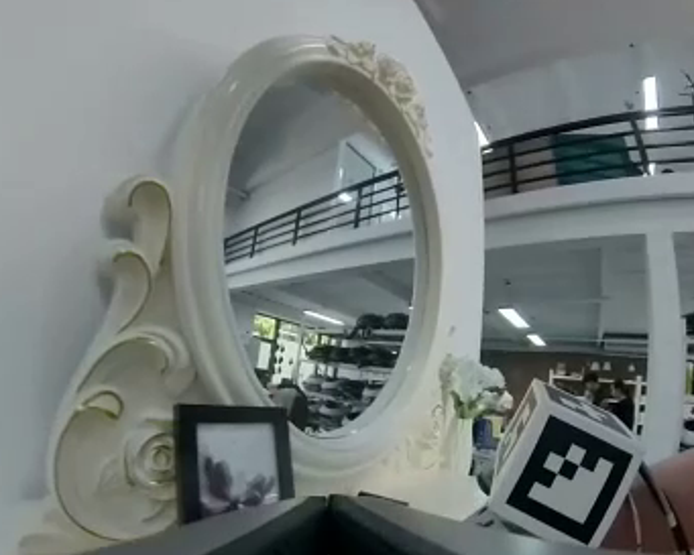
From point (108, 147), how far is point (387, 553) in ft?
1.19

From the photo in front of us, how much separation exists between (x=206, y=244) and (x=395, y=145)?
0.49 meters

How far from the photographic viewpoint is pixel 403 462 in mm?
492

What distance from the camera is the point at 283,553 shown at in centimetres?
6.1

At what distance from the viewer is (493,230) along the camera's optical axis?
2.93 meters

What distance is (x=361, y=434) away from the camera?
42.8 centimetres

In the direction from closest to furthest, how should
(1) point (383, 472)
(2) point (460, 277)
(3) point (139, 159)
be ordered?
(3) point (139, 159), (1) point (383, 472), (2) point (460, 277)

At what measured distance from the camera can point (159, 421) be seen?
8.26 inches

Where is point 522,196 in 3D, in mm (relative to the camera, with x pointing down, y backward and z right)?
(-814, -2759, 1629)

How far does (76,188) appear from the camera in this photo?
8.84 inches

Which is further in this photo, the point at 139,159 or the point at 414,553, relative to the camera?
the point at 139,159

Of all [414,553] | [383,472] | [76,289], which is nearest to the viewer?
[414,553]

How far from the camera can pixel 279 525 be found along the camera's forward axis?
0.220 feet

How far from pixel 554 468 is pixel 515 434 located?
41 mm

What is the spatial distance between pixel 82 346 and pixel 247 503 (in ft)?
0.66

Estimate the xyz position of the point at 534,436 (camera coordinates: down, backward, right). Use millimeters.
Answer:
(77, -132, 100)

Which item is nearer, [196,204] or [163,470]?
[163,470]

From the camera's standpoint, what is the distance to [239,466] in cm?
22.1

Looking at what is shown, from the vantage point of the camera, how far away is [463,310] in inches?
29.80

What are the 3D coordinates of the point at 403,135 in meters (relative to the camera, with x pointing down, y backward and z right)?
(-0.289, -0.616, 0.114)

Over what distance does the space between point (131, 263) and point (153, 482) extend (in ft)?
0.59

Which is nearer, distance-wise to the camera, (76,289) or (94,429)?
(94,429)

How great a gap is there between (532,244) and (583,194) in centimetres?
63.0
